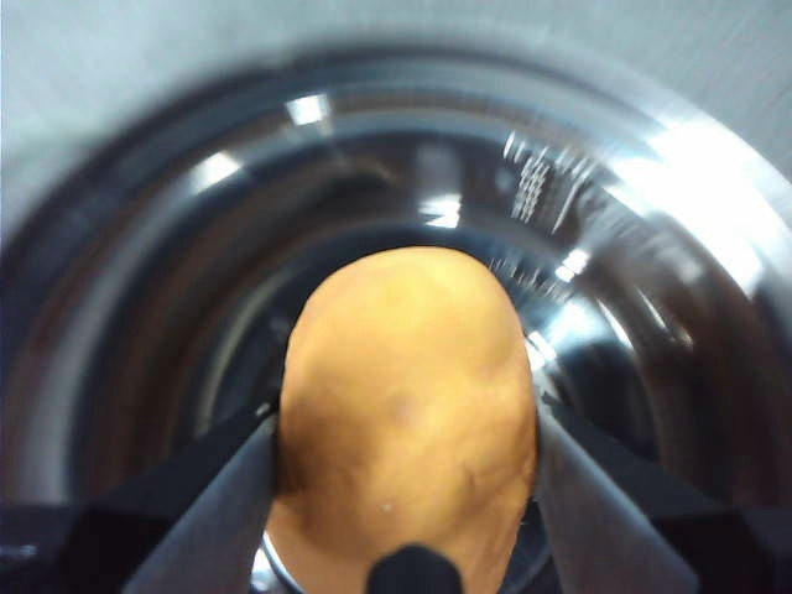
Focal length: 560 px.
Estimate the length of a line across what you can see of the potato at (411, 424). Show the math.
Real size ≈ 5.2 cm
Opposite edges: (280, 409), (537, 439)
Size in the image = √((537 - 280)² + (439 - 409)²) = 259 px
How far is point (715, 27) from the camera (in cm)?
30.6
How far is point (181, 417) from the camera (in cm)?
21.2
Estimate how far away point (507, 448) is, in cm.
10.4
